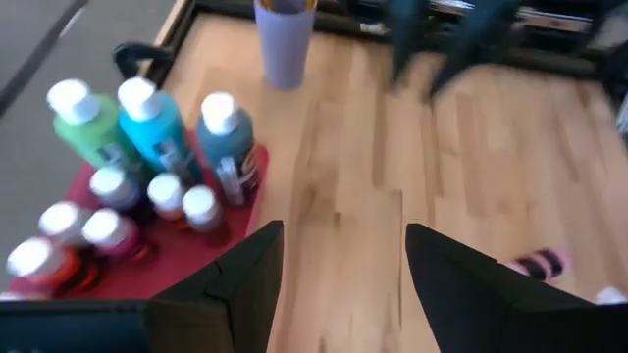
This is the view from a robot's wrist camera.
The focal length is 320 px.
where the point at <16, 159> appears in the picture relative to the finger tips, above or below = above
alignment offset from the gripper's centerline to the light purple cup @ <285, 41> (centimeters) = 5.1 left / 8.2 up
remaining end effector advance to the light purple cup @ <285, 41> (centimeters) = 33.9
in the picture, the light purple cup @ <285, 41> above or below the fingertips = above
